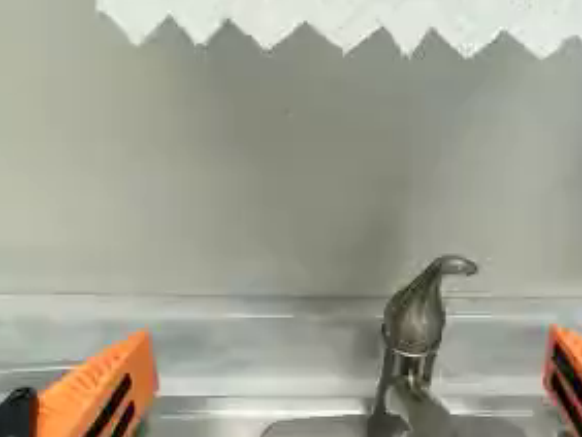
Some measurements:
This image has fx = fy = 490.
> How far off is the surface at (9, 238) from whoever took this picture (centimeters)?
48.7
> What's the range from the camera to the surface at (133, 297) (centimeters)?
51.8
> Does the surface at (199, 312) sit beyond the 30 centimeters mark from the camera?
Yes.
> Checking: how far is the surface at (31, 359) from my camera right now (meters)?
0.536
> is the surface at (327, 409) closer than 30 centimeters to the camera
No.
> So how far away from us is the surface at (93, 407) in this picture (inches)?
5.7
